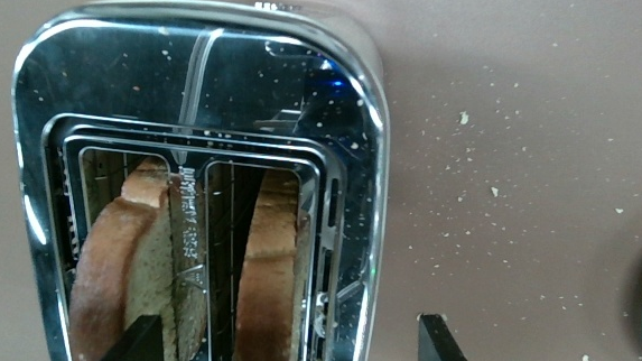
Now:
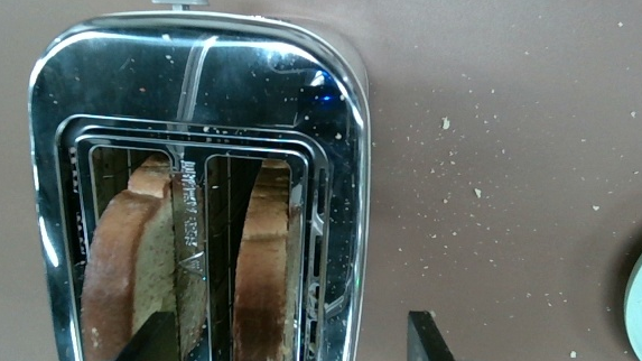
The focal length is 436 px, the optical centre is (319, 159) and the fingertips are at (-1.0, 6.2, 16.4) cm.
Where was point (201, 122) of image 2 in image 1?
[201, 126]
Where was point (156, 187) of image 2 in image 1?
[152, 195]
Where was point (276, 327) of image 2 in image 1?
[281, 359]
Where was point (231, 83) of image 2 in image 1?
[235, 84]
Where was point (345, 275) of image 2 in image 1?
[357, 293]
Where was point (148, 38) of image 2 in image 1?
[142, 31]
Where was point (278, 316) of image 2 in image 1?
[283, 347]
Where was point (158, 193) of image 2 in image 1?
[154, 202]
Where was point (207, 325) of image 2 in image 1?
[208, 339]
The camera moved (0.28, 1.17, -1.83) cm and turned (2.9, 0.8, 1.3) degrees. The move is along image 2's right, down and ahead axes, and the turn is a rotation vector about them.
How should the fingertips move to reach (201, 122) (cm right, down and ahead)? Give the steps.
In image 1: (201, 126)
Lens distortion: small
Corrected for the turn = (201, 126) rotated by (-2.9, -0.8, -1.3) degrees = (194, 151)
Shift in y = 151 - 122 = 29 px
Pixels from centre = 151 - 159 = -8 px
Depth = (focal length * move down - pixels from centre * move ahead) / shift = (436 * 1.17 - (-8) * (-1.83)) / 29 = (510.12 - 14.64) / 29 = 495.48 / 29 = 17.1 cm
Right of the camera = (x - centre x) * depth / focal length = (201 - 319) * 17.1 / 436 = -4.6 cm
Down from the camera = (y - centre y) * depth / focal length = (122 - 159) * 17.1 / 436 = -1.5 cm
Offset = (right, down, depth) - fingertips = (-4.6, -1.5, 17.1) - (-1.0, 6.2, 16.4) = (-3.6, -7.7, 0.7) cm
Would the fingertips close on that exact spot? no
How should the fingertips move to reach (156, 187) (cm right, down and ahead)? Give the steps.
In image 1: (152, 195)
Lens distortion: small
Corrected for the turn = (152, 195) rotated by (-2.9, -0.8, -1.3) degrees = (145, 221)
Shift in y = 221 - 187 = 34 px
Pixels from centre = 221 - 159 = 62 px
Depth = (focal length * move down - pixels from centre * move ahead) / shift = (436 * 1.17 - 62 * (-1.83)) / 34 = (510.12 - (-113.46)) / 34 = 623.58 / 34 = 18.3 cm
Right of the camera = (x - centre x) * depth / focal length = (156 - 319) * 18.3 / 436 = -6.8 cm
Down from the camera = (y - centre y) * depth / focal length = (187 - 159) * 18.3 / 436 = 1.2 cm
Offset = (right, down, depth) - fingertips = (-6.8, 1.2, 18.3) - (-1.0, 6.2, 16.4) = (-5.8, -5.0, 1.9) cm
Would the fingertips close on that exact spot? no
